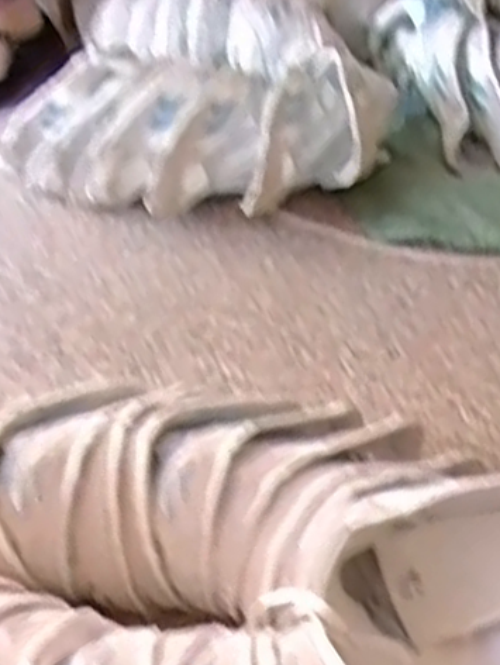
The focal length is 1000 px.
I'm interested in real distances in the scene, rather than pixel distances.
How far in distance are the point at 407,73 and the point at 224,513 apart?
78.0cm

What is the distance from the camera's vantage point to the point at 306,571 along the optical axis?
661 mm

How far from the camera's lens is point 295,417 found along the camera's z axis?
763 mm

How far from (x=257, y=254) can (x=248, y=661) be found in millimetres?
600

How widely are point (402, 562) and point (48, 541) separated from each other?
25.3 centimetres

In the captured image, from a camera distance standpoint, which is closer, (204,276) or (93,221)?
(204,276)

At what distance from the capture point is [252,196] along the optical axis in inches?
44.14

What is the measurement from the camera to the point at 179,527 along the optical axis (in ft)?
2.297

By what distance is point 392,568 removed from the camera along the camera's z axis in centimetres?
69.8

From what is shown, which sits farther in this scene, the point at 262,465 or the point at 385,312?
the point at 385,312

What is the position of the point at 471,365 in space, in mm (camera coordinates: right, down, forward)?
(216, 32, 969)

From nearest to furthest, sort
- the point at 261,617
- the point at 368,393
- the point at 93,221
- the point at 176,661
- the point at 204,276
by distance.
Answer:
the point at 176,661, the point at 261,617, the point at 368,393, the point at 204,276, the point at 93,221

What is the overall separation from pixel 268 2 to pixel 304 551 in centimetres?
85.0

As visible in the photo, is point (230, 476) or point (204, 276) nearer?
point (230, 476)

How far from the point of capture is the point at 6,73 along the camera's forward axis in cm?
147.2

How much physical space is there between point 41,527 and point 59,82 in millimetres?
637

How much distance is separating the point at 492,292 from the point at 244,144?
0.318 m

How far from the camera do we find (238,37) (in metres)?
1.308

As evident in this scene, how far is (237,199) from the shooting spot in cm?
117.2

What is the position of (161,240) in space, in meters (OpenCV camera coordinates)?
(-0.101, -0.104, 1.166)

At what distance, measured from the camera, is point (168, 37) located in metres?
1.393

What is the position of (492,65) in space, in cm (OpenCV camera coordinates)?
(28.0, -30.6, 118.1)

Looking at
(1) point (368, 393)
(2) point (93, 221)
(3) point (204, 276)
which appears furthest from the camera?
(2) point (93, 221)
